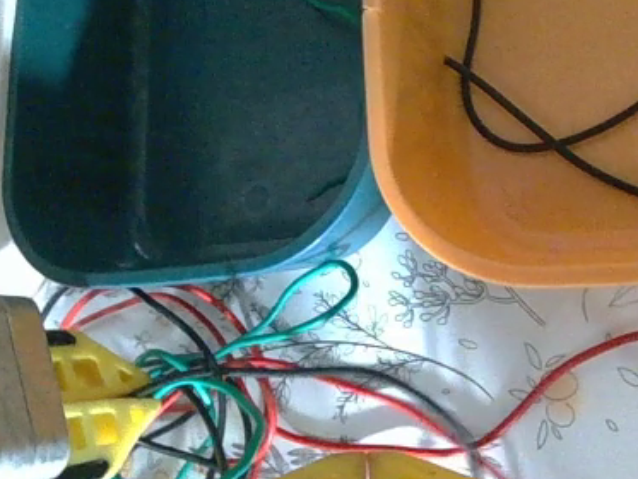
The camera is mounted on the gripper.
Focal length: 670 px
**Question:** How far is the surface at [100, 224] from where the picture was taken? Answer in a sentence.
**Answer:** The surface at [100, 224] sits 30.6 cm from the camera.

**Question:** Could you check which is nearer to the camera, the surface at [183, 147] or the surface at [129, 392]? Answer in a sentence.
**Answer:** Between the surface at [183, 147] and the surface at [129, 392], the one closer to the camera is the surface at [129, 392].

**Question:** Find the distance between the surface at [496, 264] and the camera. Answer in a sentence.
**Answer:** From where the picture was taken, the surface at [496, 264] is about 18.0 cm away.

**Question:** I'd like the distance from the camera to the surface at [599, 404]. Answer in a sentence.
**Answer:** The estimated depth of the surface at [599, 404] from the camera is 22.4 cm.

